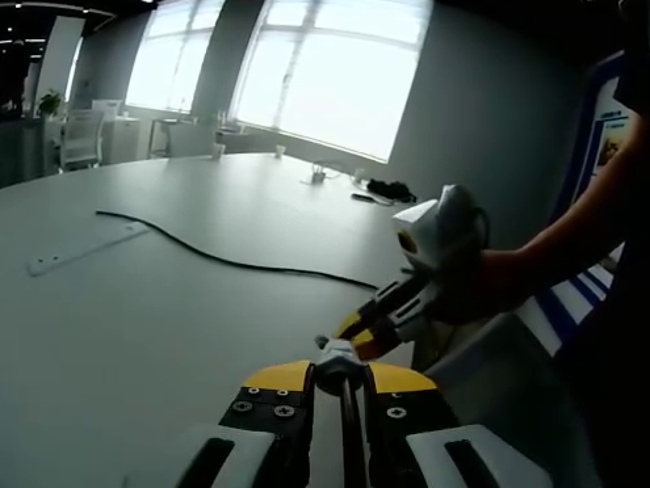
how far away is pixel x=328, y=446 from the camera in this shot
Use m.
0.232m
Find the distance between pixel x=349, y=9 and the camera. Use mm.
2042mm
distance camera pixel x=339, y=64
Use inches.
89.5in
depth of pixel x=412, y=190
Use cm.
225.6cm
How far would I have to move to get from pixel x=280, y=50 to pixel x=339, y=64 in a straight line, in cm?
75.7cm
